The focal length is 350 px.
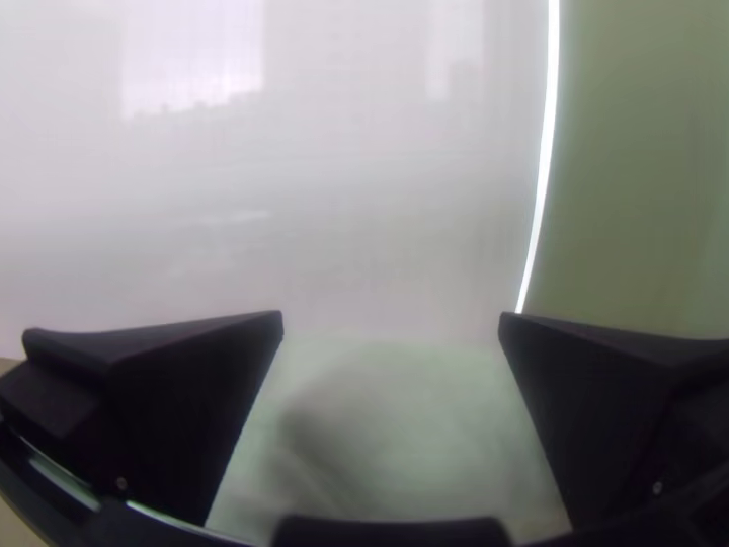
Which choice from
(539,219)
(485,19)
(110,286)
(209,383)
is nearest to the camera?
(209,383)

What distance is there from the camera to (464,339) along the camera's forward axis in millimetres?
629

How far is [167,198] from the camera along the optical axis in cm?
39.8

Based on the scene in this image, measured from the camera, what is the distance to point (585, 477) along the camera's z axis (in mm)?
57

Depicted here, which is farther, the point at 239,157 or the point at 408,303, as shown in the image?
the point at 408,303

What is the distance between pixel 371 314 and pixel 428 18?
17.52 inches

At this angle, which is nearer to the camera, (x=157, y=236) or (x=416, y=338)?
(x=157, y=236)

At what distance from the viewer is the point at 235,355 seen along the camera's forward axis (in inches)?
3.17

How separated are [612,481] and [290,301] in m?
0.480

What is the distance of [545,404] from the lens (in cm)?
7.7

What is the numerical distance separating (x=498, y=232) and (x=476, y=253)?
2.05 inches

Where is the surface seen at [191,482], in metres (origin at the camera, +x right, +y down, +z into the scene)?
(-0.037, 0.045, 0.057)

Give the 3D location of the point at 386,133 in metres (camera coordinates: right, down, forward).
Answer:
(0.027, -0.183, 0.428)

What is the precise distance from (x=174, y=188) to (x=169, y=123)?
0.085 metres

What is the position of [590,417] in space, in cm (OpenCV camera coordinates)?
(4.7, 3.3, 5.9)

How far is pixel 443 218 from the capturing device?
0.505 meters

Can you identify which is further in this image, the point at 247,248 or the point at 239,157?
the point at 247,248

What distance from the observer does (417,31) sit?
371 millimetres

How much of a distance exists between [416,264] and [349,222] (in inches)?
5.03

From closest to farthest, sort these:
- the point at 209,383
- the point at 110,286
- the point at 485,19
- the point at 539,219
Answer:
1. the point at 209,383
2. the point at 485,19
3. the point at 110,286
4. the point at 539,219

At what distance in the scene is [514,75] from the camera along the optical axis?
422mm

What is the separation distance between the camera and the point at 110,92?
314mm

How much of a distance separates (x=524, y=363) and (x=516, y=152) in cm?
48.9
